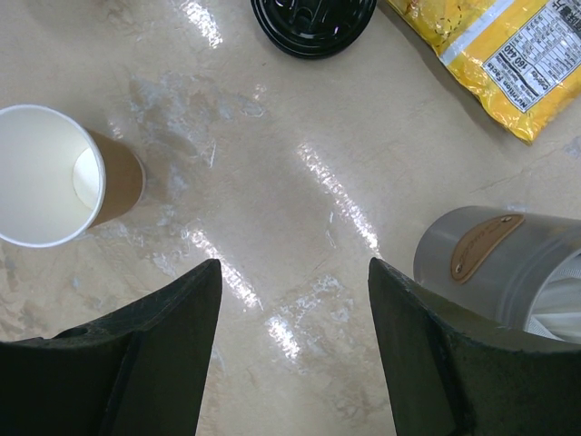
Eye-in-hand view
If the kraft cup located at (69,179) were pushed a little toward the right edge of the frame, would it get farther from the centre?
A: yes
B: no
B: no
If a text caption were centered exactly between the kraft cup located at (69,179) and the yellow snack packet located at (513,50), on which side of the caption would the yellow snack packet located at (513,50) be: right or left?
A: left
B: right
B: right
Would shifting the yellow snack packet located at (513,50) to the right, in the camera's view, reduce its clearance from the black lid located at (311,29)?
A: no
B: yes
A: no
